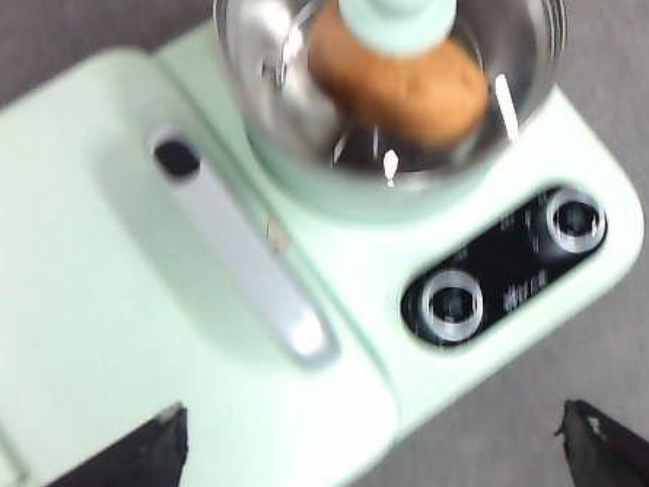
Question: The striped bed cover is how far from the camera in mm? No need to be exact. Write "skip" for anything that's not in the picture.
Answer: skip

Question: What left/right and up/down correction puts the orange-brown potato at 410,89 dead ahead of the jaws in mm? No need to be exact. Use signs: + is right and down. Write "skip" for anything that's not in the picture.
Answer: [14, -41]

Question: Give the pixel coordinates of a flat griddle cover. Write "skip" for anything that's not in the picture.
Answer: 32,295

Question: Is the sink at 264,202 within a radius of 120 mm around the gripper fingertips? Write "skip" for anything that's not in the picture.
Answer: skip

